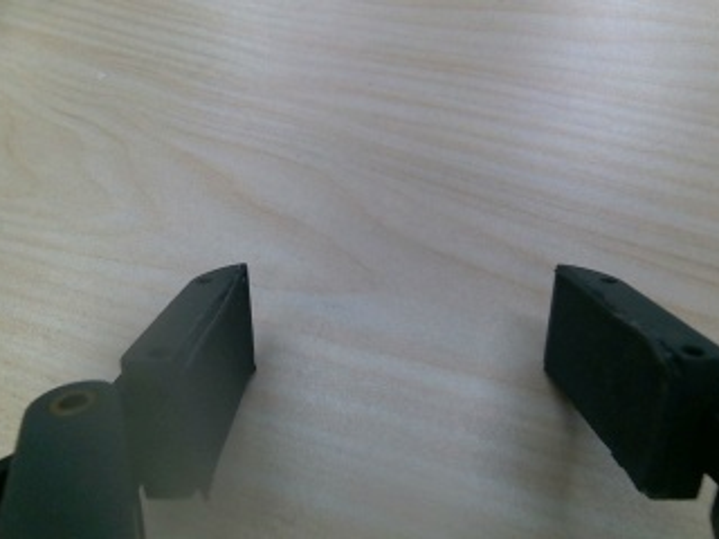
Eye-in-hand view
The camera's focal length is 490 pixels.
Input: Which lies at a shorter distance from the camera: the point at (153, 81) or the point at (434, 385)?
Output: the point at (434, 385)
Input: Determine whether the point at (12, 70) is positioned farther from the camera than the point at (708, 266).
Output: yes
Input: i need the depth for the point at (479, 68)
Output: 16 centimeters
Input: In this picture, how far from the camera is the point at (459, 39)?
Output: 16 centimeters
Input: how far away is the point at (356, 409) from the camera in this shot
Output: 10 centimeters
Input: Estimate the distance that separates the point at (708, 266) and the point at (153, 81).
Output: 17 centimeters
Input: How distant is the point at (479, 68) from the point at (434, 385)?
Output: 11 centimeters
